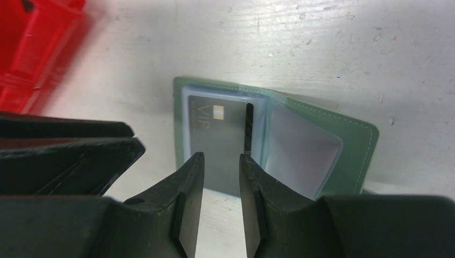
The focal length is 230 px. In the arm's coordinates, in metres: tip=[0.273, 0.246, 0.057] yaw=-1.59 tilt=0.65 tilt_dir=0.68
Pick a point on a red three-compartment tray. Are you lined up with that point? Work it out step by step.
Red three-compartment tray: at (40, 22)
Going straight down, the gripper lands at: (242, 136)
Offset right in the image ≈ -0.172 m
Offset up in the image ≈ 0.083 m
Image right, in the arm's axes = (cos(yaw), sin(yaw)) = (cos(-1.59), sin(-1.59)) = (-0.019, -1.000)
Image up, in the arm's axes = (-sin(yaw), cos(yaw)) = (1.000, -0.019)
Move = offset right * image right + offset up * image up = -0.172 * (-0.019, -1.000) + 0.083 * (1.000, -0.019) = (0.086, 0.170) m
New position = tip + move = (0.273, 0.246) + (0.086, 0.170) = (0.359, 0.416) m
Length of the move = sqrt(0.086^2 + 0.170^2) = 0.191 m
Lined up (within 0.02 m)? 0.191 >= 0.02, so no
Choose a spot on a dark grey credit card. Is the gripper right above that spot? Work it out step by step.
Dark grey credit card: at (220, 116)
Going straight down, the gripper lands at: (242, 136)
Offset right in the image ≈ -0.018 m
Offset up in the image ≈ 0.014 m
Image right, in the arm's axes = (cos(yaw), sin(yaw)) = (cos(-1.59), sin(-1.59)) = (-0.019, -1.000)
Image up, in the arm's axes = (-sin(yaw), cos(yaw)) = (1.000, -0.019)
Move = offset right * image right + offset up * image up = -0.018 * (-0.019, -1.000) + 0.014 * (1.000, -0.019) = (0.014, 0.018) m
New position = tip + move = (0.273, 0.246) + (0.014, 0.018) = (0.287, 0.264) m
Length of the move = sqrt(0.014^2 + 0.018^2) = 0.023 m
Lined up (within 0.02 m)? 0.023 >= 0.02, so no
